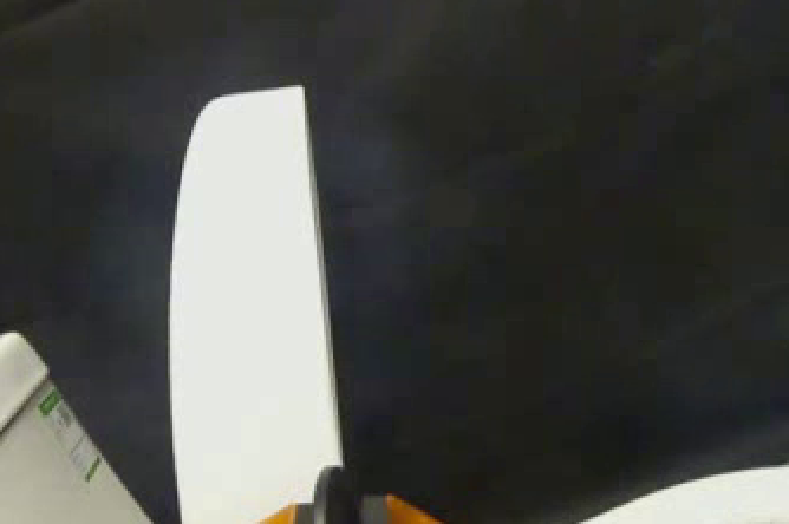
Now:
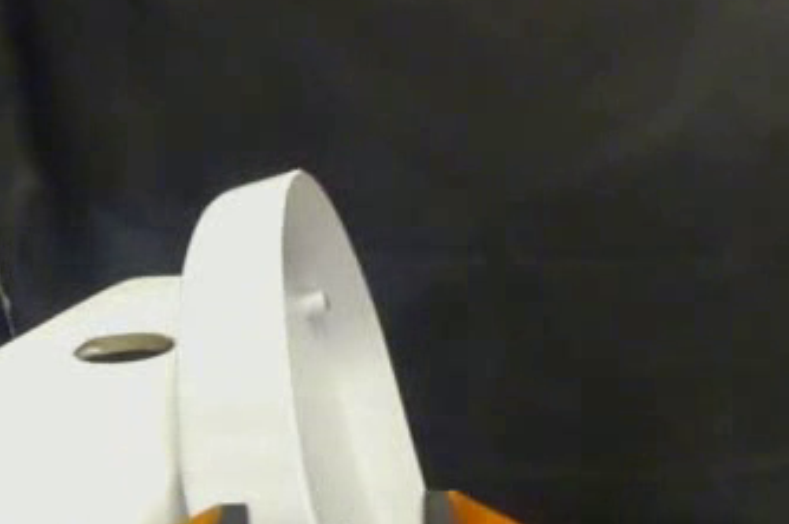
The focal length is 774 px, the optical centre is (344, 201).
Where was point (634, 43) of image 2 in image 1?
out of view
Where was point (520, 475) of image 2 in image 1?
[447, 428]
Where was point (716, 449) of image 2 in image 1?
[641, 331]
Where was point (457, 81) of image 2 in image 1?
[192, 78]
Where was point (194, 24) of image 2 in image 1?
out of view
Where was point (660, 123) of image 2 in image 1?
[408, 42]
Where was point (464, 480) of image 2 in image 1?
[390, 456]
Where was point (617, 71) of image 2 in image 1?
[341, 10]
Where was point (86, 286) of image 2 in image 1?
out of view
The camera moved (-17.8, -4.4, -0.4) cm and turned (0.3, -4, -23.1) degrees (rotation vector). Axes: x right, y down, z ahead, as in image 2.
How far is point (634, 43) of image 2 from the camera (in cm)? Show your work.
Same point in image 1: out of view, so can't triangulate
Depth by eye ≈ 90.4 cm
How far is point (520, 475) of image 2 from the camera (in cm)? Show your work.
Same point in image 1: (447, 428)
Lens distortion: too large to triangulate
Depth by eye ≈ 102.0 cm
